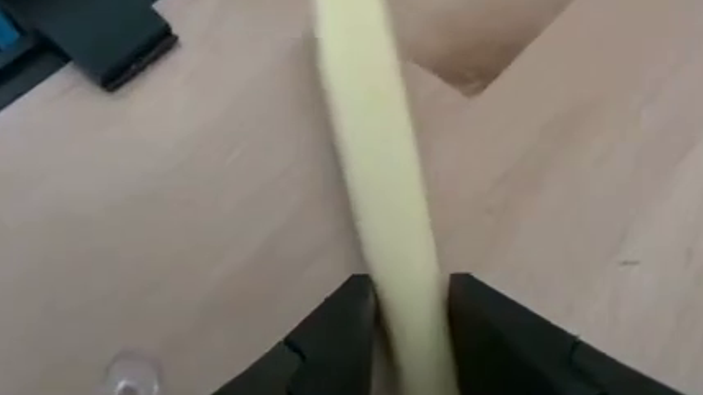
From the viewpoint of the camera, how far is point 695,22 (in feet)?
0.441

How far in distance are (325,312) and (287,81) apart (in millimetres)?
70

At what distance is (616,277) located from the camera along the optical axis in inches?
4.32

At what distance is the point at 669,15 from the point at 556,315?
0.087 m

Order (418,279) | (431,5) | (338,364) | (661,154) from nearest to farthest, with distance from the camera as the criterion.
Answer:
(338,364) → (418,279) → (661,154) → (431,5)

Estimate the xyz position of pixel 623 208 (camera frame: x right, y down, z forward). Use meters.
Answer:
(0.060, 0.003, 0.116)

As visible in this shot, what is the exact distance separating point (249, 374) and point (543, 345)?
0.040m

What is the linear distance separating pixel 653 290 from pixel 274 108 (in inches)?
3.72

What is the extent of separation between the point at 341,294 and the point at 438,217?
35 millimetres

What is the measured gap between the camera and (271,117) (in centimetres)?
13.1

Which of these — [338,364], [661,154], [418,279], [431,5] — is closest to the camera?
[338,364]

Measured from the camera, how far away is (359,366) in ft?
0.248

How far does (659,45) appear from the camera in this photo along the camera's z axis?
0.133 m

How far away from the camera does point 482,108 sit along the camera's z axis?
128mm

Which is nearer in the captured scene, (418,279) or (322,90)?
(418,279)

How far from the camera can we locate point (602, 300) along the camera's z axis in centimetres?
10.8

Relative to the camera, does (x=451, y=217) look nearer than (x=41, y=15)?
Yes

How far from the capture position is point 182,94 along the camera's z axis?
0.135 m

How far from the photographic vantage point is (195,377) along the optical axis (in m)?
0.107

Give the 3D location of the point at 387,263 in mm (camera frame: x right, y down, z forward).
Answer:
(7, 13, 102)

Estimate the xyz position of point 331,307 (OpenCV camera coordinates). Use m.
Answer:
(-0.003, 0.018, 0.087)

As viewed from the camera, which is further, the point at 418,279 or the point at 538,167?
the point at 538,167
